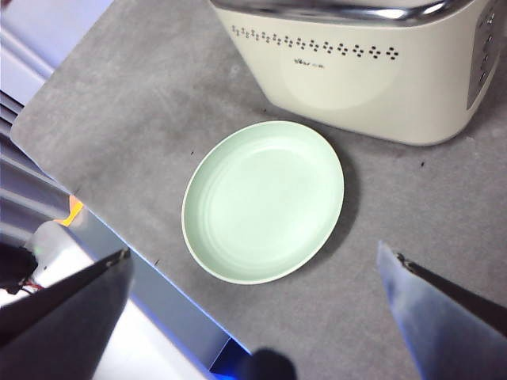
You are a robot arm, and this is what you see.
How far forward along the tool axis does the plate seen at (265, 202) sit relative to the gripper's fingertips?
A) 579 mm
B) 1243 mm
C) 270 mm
C
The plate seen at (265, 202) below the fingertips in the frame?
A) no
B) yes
A
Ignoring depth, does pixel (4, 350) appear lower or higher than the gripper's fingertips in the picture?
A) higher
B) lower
B
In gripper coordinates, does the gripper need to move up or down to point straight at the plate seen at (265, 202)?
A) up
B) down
B
